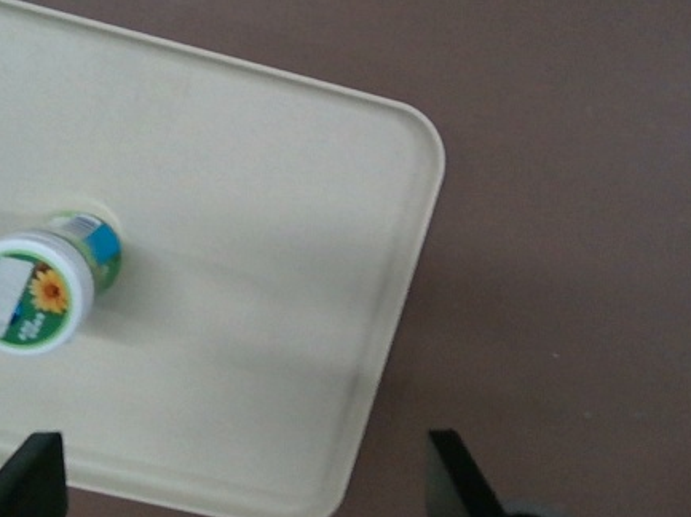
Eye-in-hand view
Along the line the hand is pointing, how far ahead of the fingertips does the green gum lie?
115 millimetres from the fingertips.
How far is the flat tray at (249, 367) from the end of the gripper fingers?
I'd put it at 218 millimetres.
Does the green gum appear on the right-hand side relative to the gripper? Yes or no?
No
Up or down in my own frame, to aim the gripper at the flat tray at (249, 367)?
The gripper should go down.
